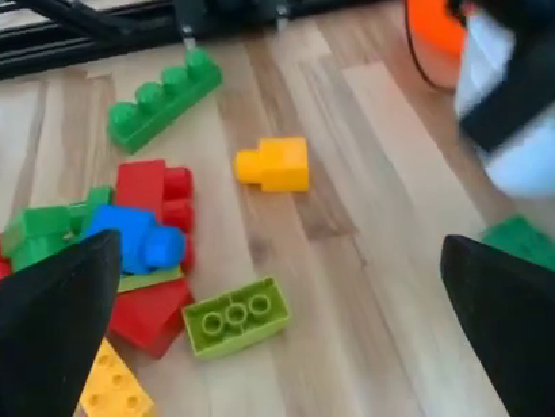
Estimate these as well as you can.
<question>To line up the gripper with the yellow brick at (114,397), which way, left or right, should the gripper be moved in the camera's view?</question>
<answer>left</answer>
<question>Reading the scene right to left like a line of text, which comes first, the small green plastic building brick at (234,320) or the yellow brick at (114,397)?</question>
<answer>the small green plastic building brick</answer>
